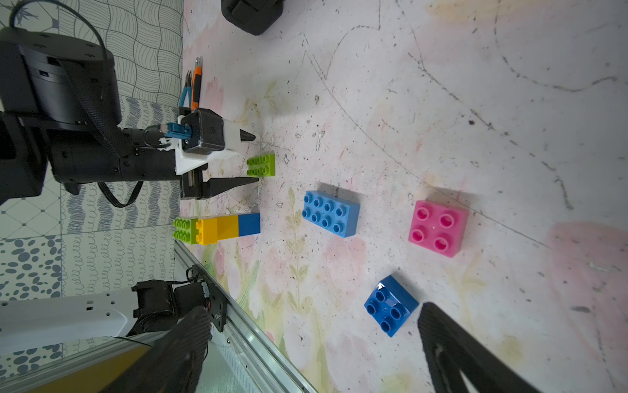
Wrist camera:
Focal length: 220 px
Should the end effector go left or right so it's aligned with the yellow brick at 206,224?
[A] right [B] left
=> B
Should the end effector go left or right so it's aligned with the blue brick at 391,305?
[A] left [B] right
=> B
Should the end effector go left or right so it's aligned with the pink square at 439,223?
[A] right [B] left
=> A
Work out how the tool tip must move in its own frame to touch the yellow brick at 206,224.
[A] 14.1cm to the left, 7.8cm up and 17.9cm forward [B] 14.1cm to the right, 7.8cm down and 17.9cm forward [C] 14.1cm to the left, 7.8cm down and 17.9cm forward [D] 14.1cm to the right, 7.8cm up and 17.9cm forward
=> C
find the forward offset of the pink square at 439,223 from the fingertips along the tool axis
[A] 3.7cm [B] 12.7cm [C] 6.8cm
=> C
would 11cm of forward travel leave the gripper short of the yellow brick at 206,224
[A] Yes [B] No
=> A
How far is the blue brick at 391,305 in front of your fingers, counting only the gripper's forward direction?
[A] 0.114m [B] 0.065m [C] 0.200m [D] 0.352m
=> B
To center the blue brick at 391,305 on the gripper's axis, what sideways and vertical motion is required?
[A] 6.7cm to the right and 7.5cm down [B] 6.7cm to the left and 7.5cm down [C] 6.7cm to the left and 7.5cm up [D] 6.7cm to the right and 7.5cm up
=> A
